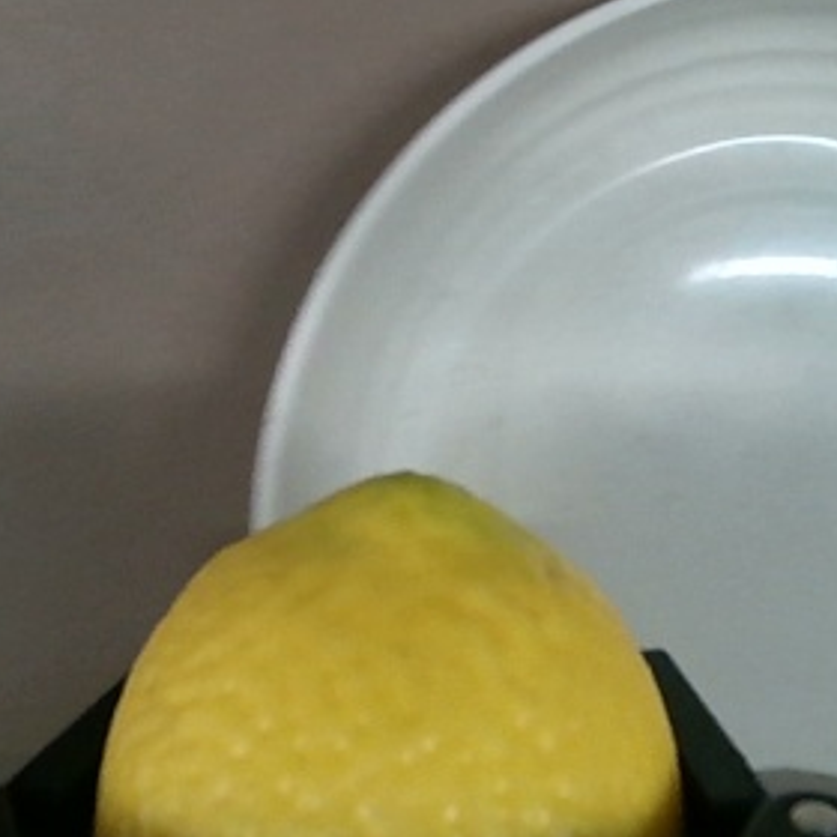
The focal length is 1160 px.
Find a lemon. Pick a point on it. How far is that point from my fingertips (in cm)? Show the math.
Where the fingertips would meet: at (415, 722), depth: about 16.4 cm
Lemon: at (390, 772), depth: about 9.9 cm
Forward = object depth - fingertip depth = 9.9 - 16.4 = -6.5 cm
Right of the fingertips: about 0.2 cm
Down from the fingertips: about -2.0 cm
Total distance = sqrt(forward^2 + right^2 + down^2) = sqrt((-6.5)^2 + 0.2^2 + (-2.0)^2) = 6.8 cm
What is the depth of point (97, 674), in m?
0.216
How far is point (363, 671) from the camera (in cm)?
10.5
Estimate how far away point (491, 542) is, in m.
0.121
